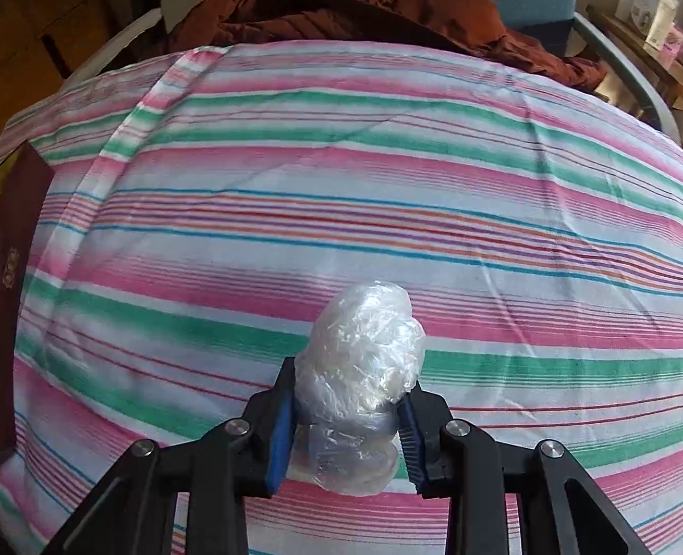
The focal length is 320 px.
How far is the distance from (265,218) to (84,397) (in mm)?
146

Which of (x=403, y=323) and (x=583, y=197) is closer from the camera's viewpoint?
(x=403, y=323)

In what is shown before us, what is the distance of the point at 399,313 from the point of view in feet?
0.350

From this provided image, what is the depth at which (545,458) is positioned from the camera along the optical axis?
0.060 m

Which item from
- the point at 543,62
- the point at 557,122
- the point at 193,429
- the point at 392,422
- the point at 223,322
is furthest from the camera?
the point at 543,62

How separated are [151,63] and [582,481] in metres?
0.513

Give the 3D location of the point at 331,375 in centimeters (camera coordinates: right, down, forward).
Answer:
(-0.3, 3.1, 9.7)

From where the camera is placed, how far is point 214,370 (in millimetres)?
134

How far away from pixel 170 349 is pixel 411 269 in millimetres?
124

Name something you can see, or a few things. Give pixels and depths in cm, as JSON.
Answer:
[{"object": "striped cloth", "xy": [398, 178], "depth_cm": 17.8}]

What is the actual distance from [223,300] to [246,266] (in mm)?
21

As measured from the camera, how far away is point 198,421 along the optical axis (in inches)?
4.87

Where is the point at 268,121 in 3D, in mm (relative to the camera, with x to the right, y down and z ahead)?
(-52, -110, 205)

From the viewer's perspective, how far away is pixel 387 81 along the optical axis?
0.730 feet

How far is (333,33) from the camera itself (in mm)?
323

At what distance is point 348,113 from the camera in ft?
0.671

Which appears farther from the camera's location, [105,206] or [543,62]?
[543,62]

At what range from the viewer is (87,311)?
14.8 centimetres
